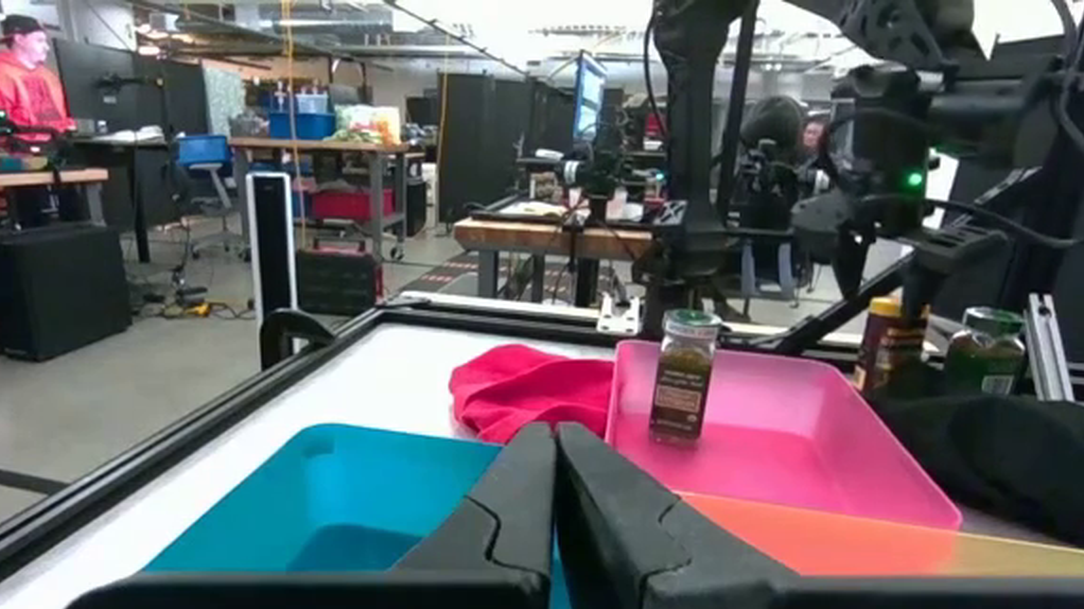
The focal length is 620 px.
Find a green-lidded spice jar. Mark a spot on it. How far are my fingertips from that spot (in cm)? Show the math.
Where the fingertips would meet: pixel (558, 452), depth: about 11.0 cm
Green-lidded spice jar: pixel (693, 328), depth: about 48.3 cm
Forward = object depth - fingertip depth = 48.3 - 11.0 = 37.3 cm
Right of the fingertips: about 14.1 cm
Down from the fingertips: about -3.3 cm
Distance = sqrt(forward^2 + right^2 + down^2) = sqrt(37.3^2 + 14.1^2 + (-3.3)^2) = 40.0 cm
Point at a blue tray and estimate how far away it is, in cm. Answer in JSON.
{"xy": [356, 490], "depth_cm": 40.8}
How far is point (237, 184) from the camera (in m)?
4.42
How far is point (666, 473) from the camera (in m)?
0.47
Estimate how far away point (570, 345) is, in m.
0.76
